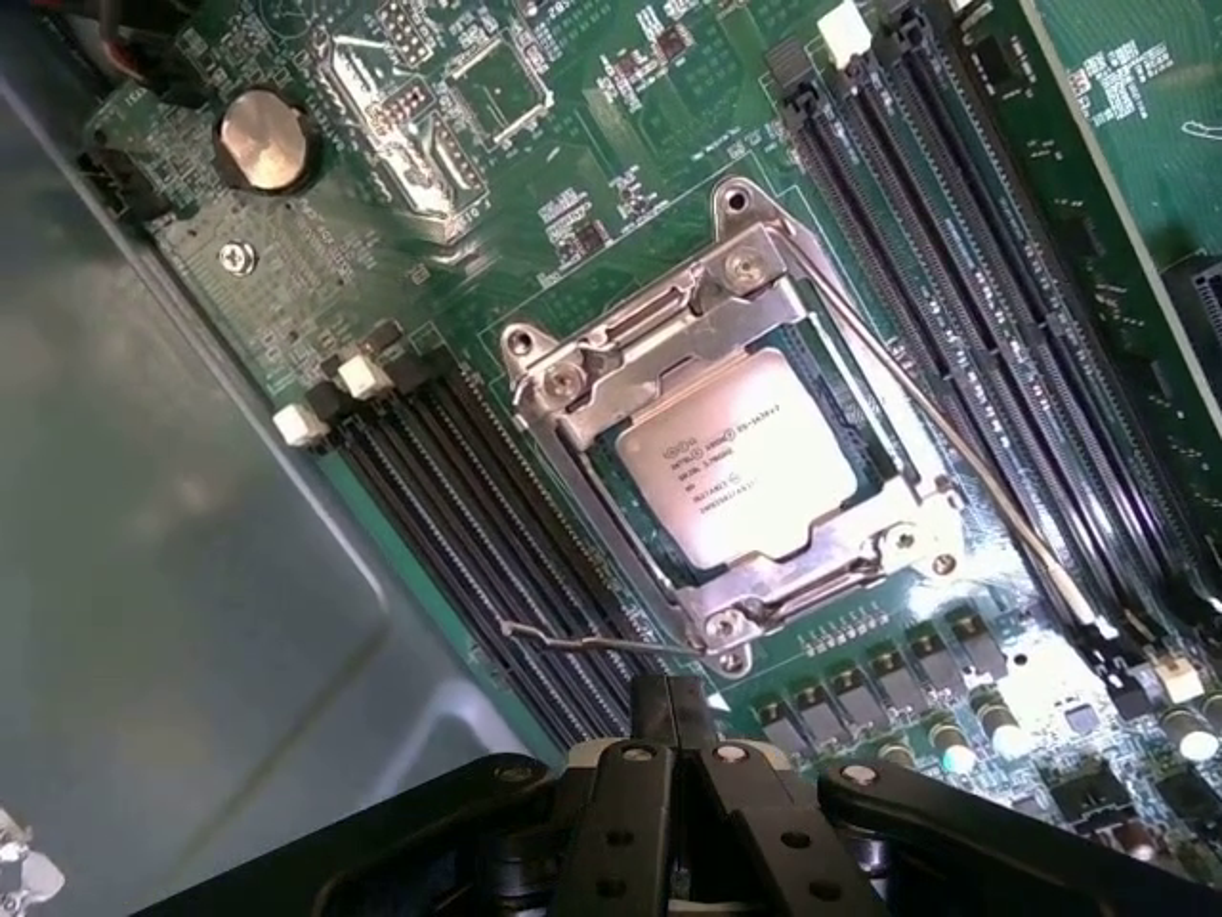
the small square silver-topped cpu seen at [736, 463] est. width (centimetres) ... 4
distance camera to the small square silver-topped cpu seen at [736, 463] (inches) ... 7
